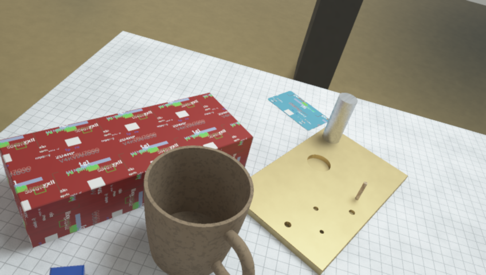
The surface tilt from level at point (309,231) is 0 deg.
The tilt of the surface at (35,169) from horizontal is 0 deg.
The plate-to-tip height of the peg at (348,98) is 2.6 inches.
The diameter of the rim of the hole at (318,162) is 1.2 inches.
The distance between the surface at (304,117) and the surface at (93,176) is 12.8 inches.
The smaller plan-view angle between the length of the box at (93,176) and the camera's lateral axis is 36 deg.
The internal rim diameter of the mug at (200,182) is 3.3 inches.
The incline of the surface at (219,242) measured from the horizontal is 86 deg.
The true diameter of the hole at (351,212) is 0.3 inches.
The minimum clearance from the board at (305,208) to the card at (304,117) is 0.4 inches.
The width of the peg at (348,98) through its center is 1.0 inches.
